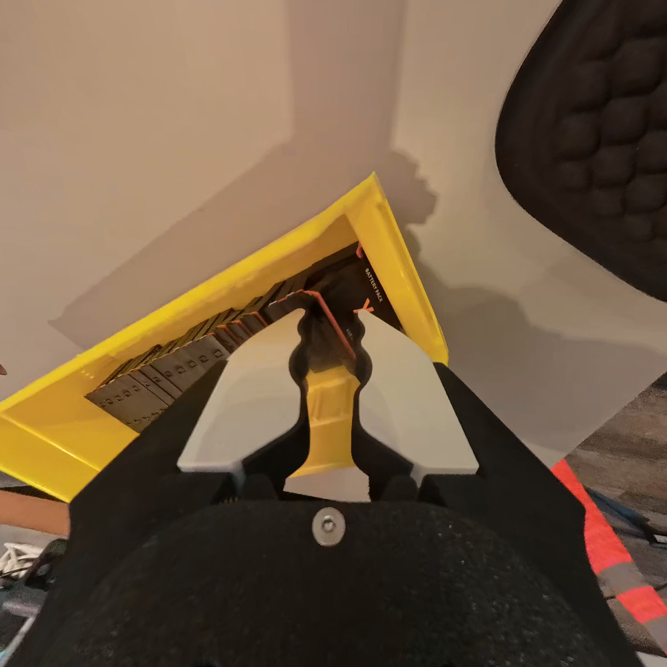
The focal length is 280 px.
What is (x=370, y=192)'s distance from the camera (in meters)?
0.110

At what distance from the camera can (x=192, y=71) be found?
0.134 meters

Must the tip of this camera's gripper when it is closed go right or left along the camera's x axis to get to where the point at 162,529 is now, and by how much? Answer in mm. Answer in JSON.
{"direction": "left", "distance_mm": 30}

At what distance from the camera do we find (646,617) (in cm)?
82.6

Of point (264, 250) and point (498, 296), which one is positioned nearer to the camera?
point (264, 250)

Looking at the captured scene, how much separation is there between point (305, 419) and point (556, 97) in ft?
0.512

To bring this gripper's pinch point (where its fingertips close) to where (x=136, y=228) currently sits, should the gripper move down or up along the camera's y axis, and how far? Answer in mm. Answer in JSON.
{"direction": "up", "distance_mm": 61}

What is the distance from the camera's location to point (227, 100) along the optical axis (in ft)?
0.457

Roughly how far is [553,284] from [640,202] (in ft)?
0.180

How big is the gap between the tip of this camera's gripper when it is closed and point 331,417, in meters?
0.078

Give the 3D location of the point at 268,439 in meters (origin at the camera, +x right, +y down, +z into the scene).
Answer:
(-0.016, 0.026, 0.067)

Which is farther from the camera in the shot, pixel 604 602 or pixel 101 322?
pixel 101 322

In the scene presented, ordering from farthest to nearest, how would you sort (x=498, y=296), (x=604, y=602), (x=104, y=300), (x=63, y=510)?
(x=63, y=510) → (x=104, y=300) → (x=498, y=296) → (x=604, y=602)

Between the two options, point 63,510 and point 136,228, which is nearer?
point 136,228

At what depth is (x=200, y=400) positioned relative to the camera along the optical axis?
0.257 ft

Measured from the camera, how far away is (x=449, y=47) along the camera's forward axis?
0.389 feet

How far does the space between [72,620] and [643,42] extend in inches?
8.46

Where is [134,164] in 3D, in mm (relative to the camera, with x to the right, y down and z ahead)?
(-115, -98, 162)

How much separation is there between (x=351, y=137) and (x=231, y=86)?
62mm

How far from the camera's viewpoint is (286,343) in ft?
0.331

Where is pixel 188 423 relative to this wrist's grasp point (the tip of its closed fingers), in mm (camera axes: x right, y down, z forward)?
(-36, 32, -72)

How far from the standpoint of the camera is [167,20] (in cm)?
12.4

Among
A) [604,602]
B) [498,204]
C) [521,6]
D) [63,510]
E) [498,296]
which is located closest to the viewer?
[604,602]

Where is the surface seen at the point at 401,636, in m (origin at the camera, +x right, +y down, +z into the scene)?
(0.009, 0.041, 0.038)

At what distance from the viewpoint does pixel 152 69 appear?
0.135 meters

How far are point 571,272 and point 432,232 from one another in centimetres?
8.7

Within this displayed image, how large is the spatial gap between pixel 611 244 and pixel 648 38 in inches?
3.06
